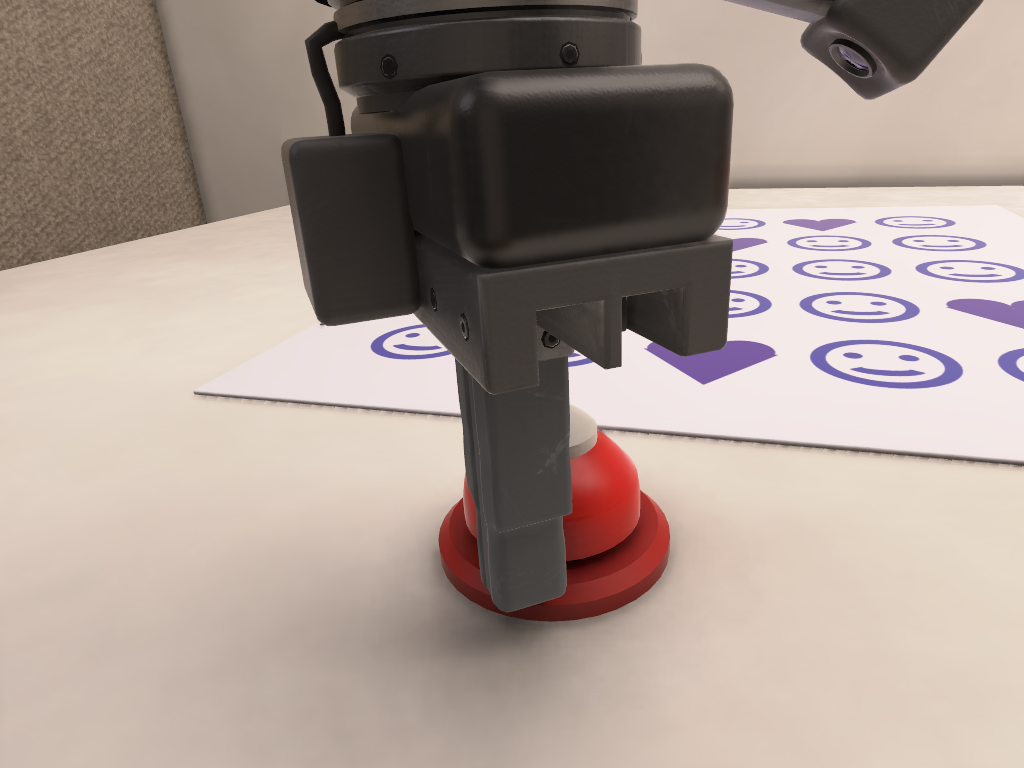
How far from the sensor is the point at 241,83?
1347 mm

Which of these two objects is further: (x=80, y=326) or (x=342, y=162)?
(x=80, y=326)

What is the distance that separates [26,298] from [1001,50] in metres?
1.16

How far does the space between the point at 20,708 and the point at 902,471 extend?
0.997 ft

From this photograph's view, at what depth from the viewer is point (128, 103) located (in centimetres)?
133.0

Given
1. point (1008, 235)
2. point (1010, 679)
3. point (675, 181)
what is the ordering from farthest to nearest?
1. point (1008, 235)
2. point (1010, 679)
3. point (675, 181)

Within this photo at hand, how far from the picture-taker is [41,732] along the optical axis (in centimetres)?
17.7

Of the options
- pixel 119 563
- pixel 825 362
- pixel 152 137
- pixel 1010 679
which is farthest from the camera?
pixel 152 137

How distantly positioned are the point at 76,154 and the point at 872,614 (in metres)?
1.48

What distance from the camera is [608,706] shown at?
0.17m

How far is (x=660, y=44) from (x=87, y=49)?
1.04m

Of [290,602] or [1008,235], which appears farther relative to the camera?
[1008,235]

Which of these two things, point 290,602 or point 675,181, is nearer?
point 675,181

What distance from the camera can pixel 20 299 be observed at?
2.121 ft

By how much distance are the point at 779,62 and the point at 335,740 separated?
1049mm

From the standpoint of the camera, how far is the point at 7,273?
2.538ft

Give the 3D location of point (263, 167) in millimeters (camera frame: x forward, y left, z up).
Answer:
(1403, 515, 449)

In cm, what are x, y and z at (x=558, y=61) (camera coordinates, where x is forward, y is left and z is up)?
(11.8, -0.8, 5.6)

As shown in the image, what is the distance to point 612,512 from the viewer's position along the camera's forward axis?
20.7 centimetres

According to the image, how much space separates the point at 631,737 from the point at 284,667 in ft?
0.32

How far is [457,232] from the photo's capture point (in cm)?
10.4

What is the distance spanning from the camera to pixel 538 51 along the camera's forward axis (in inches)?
4.59

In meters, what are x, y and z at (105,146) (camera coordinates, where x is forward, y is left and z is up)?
(1.297, 0.779, 0.455)
